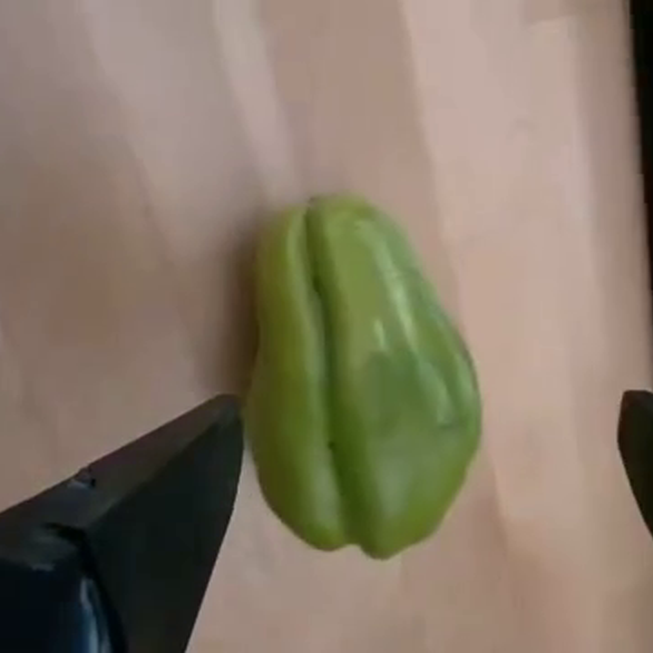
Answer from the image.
The true width of the dark green pepper is 6.3 cm.
The object referred to as the dark green pepper is roughly 9.2 cm long.
The dark green pepper sits 15.2 cm from the camera.
